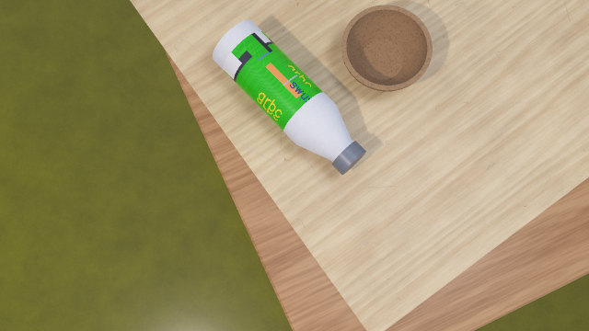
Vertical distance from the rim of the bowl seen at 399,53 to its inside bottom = 3.0cm
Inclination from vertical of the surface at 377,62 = 90°
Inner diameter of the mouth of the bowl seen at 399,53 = 7.3cm
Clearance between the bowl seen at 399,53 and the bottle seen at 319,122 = 2.9cm
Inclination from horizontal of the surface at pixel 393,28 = 55°
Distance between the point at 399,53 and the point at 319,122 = 11.9cm
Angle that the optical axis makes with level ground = 78°
